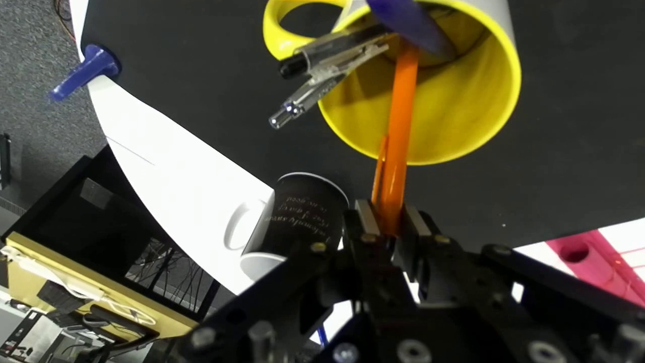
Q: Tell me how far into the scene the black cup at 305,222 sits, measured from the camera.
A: 33.5 centimeters or so.
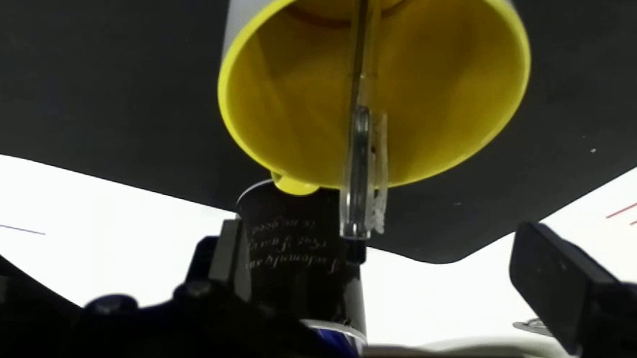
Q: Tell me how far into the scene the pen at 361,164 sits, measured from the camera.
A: 16.1 centimeters or so.
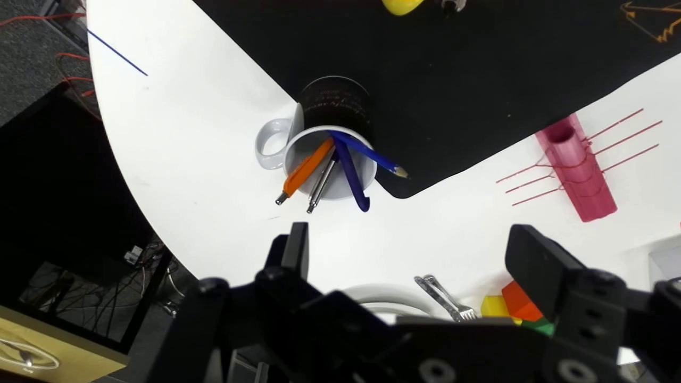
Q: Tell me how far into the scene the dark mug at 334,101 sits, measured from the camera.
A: 35.7 centimeters or so.
